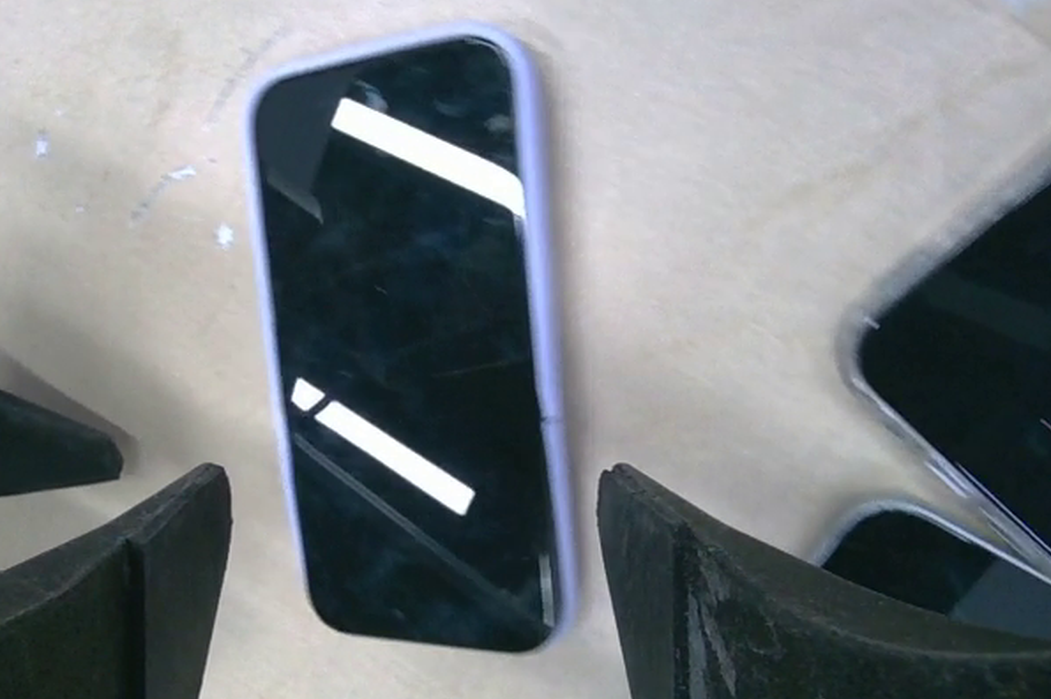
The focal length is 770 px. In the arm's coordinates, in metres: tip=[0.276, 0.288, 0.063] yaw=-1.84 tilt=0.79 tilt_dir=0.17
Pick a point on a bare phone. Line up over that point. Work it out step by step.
Bare phone: pixel (394, 126)
Spot straight below the gripper: (478, 436)
Offset right in the image ≈ -0.022 m
Offset up in the image ≈ 0.072 m
Image right, in the arm's axes = (cos(yaw), sin(yaw)) = (cos(-1.84), sin(-1.84)) = (-0.266, -0.964)
Image up, in the arm's axes = (-sin(yaw), cos(yaw)) = (0.964, -0.266)
Move = offset right · image right + offset up · image up = -0.022 · (-0.266, -0.964) + 0.072 · (0.964, -0.266) = (0.075, 0.002) m
Goal = tip + move = (0.276, 0.288) + (0.075, 0.002) = (0.351, 0.290) m
Length of the move = √(0.075² + 0.002²) = 0.075 m
Lined up before moving (within 0.02 m)? 0.075 ≥ 0.02, so no
